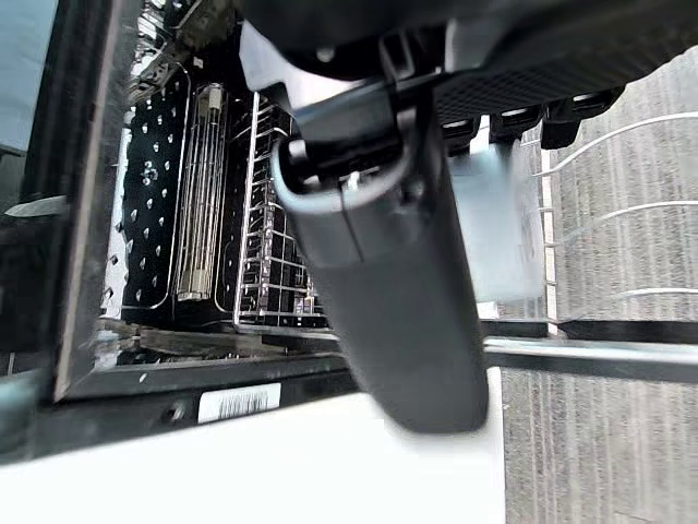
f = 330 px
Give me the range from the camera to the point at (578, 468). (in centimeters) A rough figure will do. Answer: 53 cm
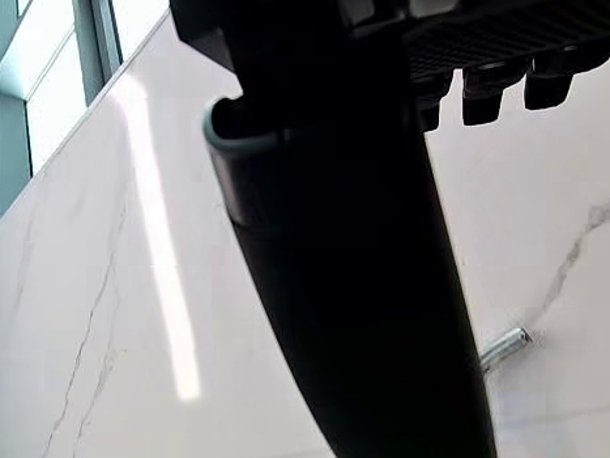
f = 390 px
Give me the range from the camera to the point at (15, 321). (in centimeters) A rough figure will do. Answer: 74 cm
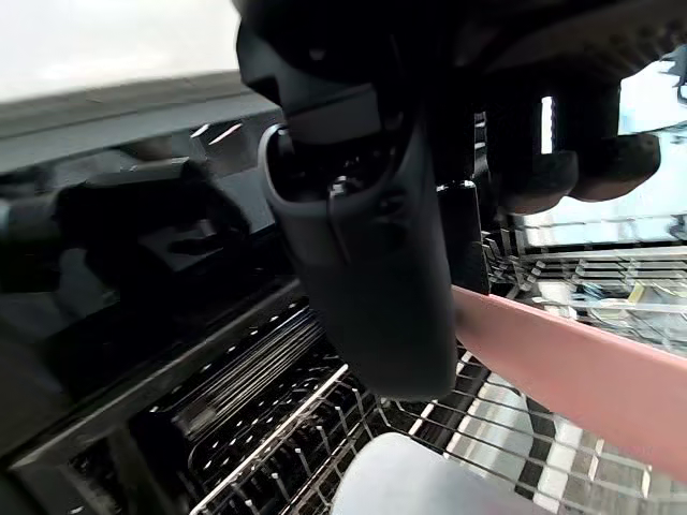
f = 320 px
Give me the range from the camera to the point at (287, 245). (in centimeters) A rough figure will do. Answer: 6 cm
